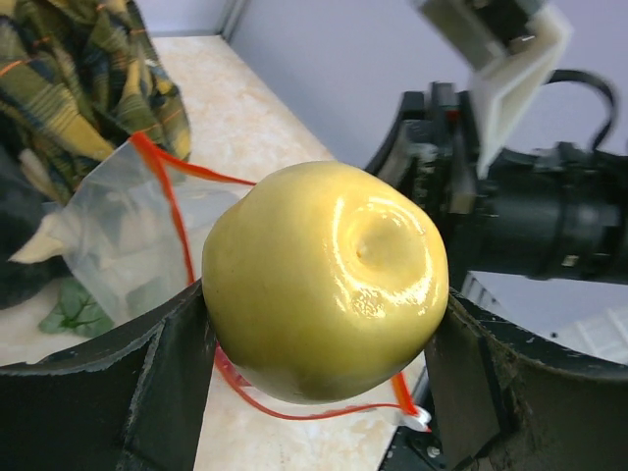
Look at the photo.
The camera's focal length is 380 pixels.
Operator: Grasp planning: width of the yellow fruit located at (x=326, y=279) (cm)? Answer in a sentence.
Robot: The estimated width of the yellow fruit located at (x=326, y=279) is 7.1 centimeters.
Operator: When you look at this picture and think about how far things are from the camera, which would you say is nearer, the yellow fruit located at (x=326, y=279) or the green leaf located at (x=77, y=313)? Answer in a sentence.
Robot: Between the yellow fruit located at (x=326, y=279) and the green leaf located at (x=77, y=313), the one that comes first in depth is the yellow fruit.
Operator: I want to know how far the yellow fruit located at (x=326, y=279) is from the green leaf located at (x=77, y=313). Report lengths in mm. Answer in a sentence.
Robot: The direct distance between the yellow fruit located at (x=326, y=279) and the green leaf located at (x=77, y=313) works out to 349 millimeters.
